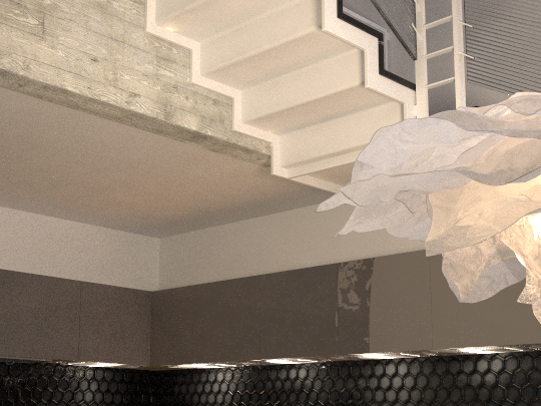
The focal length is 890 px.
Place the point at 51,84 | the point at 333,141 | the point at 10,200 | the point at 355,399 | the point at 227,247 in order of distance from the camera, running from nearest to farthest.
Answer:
the point at 51,84
the point at 333,141
the point at 355,399
the point at 10,200
the point at 227,247

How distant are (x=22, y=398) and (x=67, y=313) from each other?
65 cm

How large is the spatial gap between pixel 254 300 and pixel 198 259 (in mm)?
1058

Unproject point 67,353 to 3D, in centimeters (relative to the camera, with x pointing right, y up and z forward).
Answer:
(-130, -96, 556)

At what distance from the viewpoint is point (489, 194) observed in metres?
1.71

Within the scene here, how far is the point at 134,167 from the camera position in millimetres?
4954

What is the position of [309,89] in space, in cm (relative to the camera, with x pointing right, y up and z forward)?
(18, 53, 429)

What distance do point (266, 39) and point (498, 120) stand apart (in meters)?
2.63

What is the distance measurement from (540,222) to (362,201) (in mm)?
358

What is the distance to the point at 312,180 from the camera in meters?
4.92

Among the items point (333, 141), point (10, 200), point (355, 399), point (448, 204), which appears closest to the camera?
point (448, 204)

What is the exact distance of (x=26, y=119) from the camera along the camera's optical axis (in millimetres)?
4164

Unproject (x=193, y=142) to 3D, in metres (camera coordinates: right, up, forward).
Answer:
(-0.39, 0.30, 4.52)

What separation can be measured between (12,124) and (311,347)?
2.12m

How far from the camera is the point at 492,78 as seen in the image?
3.98m

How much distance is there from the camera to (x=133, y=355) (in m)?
5.96

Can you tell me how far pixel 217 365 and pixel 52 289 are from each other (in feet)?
3.92

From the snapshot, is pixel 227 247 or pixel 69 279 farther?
pixel 227 247

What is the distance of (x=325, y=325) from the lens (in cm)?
509

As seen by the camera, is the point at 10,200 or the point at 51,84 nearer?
the point at 51,84

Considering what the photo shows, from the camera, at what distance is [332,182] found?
505cm

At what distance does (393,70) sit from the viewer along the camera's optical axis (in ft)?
18.3

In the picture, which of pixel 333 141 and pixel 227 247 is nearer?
pixel 333 141
